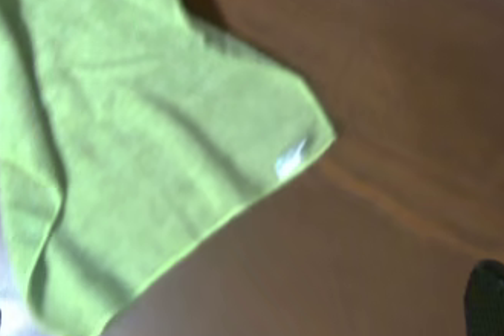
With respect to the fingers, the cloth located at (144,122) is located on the left.
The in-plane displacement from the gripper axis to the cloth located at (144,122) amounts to 2.6 inches to the left and 3.9 inches down.
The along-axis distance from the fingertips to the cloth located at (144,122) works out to 11.4 inches.
